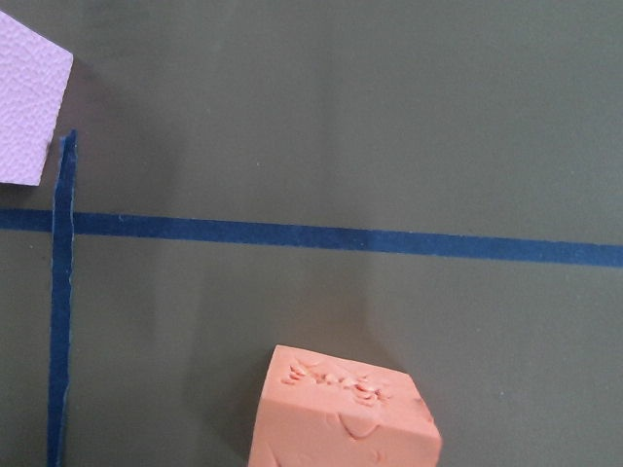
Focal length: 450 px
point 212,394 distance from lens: 0.208 metres
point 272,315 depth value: 0.206 metres
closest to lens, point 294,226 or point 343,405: point 343,405
